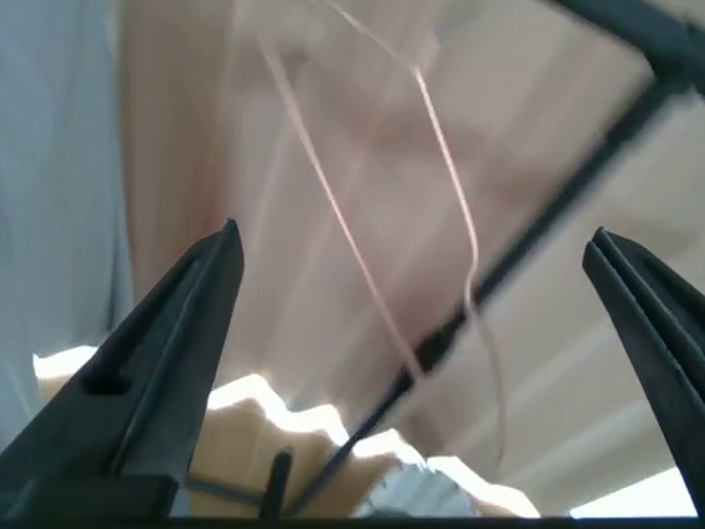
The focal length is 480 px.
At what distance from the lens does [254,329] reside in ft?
3.316

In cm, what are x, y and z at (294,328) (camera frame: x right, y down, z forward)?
(-11.8, 13.3, 99.7)

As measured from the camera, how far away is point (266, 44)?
0.532 m

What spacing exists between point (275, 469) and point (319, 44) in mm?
867

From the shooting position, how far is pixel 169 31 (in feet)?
1.725

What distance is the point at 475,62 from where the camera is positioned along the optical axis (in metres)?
0.526

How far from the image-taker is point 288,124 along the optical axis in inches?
24.23

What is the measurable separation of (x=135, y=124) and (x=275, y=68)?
0.210 meters

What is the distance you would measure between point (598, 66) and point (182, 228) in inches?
24.79

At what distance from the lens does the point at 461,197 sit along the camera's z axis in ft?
2.218

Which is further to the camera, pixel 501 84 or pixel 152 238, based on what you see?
pixel 152 238

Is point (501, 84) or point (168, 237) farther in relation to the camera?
point (168, 237)

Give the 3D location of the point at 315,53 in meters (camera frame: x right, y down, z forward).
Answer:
(-0.041, -0.237, 0.536)

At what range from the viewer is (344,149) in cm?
63.7

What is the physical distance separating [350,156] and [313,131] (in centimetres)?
6.0

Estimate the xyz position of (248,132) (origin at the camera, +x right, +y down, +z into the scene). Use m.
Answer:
(-0.134, -0.172, 0.630)

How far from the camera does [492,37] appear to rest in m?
0.503

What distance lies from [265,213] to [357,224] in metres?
0.144

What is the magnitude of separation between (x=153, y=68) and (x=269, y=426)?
31.46 inches

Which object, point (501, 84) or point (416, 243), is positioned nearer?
point (501, 84)

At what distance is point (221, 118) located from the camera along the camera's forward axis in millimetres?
612
